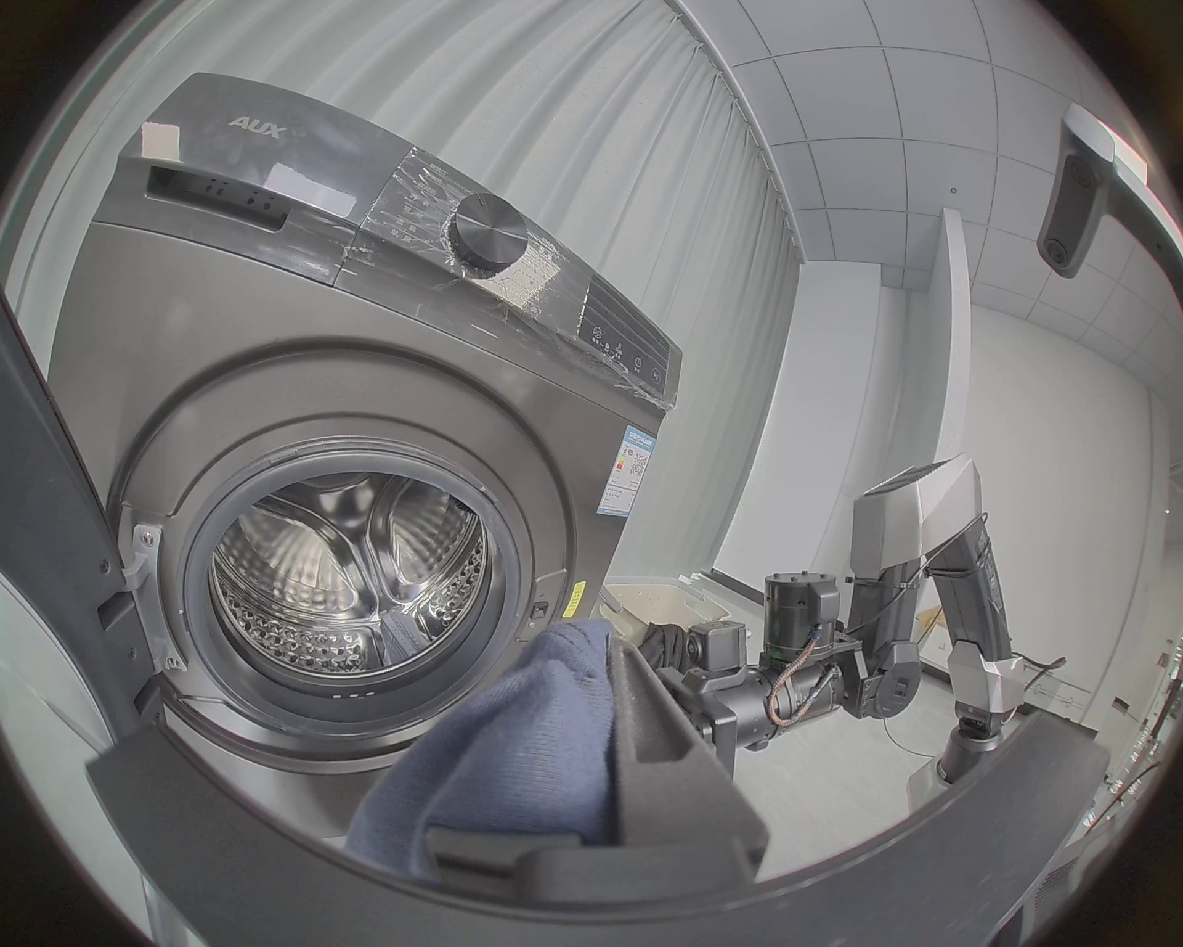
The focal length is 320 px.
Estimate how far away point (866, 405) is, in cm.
186.5
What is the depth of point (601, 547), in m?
0.401
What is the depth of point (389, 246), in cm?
15.3
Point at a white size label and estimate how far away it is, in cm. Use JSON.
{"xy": [634, 452], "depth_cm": 39.0}
